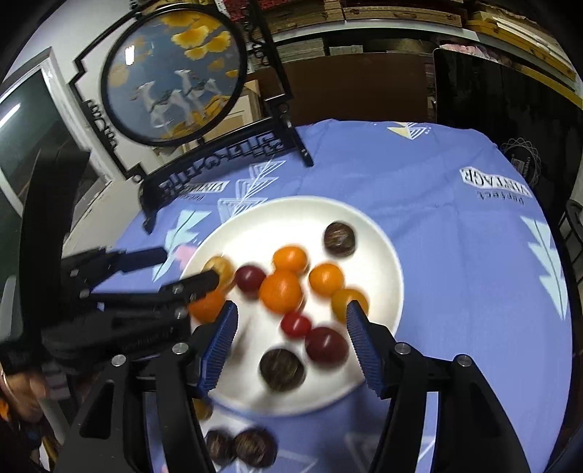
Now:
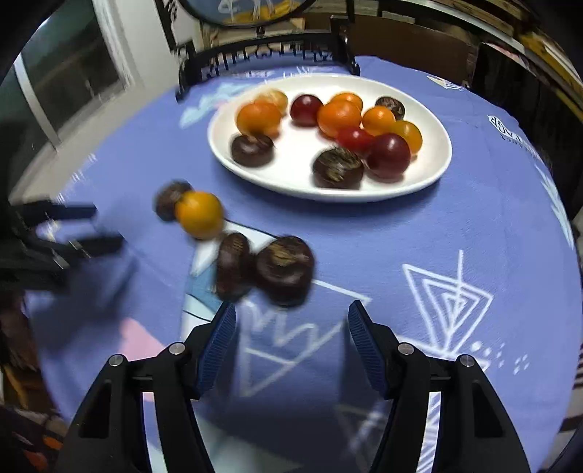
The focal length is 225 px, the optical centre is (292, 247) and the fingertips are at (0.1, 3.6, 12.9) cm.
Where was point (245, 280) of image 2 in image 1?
[230, 456]
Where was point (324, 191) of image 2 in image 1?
[273, 406]
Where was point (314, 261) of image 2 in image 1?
[276, 445]
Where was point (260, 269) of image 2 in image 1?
[237, 452]
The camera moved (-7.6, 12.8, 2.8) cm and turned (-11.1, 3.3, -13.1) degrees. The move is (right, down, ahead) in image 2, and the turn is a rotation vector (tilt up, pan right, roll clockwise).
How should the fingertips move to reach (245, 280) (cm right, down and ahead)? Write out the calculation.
Match in image 1: (230, 456)
Lens distortion: too large to triangulate
Depth ≈ 13.3 cm
Right of the camera = (x − centre x) × depth / focal length = (245 − 292) × 13.3 / 225 = -2.8 cm
Down from the camera = (y − centre y) × depth / focal length = (280 − 247) × 13.3 / 225 = 2.0 cm
Offset = (right, down, depth) − fingertips = (-2.8, 2.0, 13.3) − (0.1, 3.6, 12.9) = (-2.9, -1.6, 0.4) cm
If I closed now, would that point be between the fingertips? maybe
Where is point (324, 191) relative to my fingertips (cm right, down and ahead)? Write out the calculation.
Match in image 1: (273, 406)
Lens distortion: too large to triangulate
Depth ≈ 13.8 cm
Right of the camera ≈ 2.0 cm
Down from the camera ≈ -3.6 cm
Offset = (right, down, depth) − fingertips = (2.0, -3.6, 13.8) − (0.1, 3.6, 12.9) = (1.9, -7.2, 0.9) cm
If I closed now, would that point be between the fingertips? no
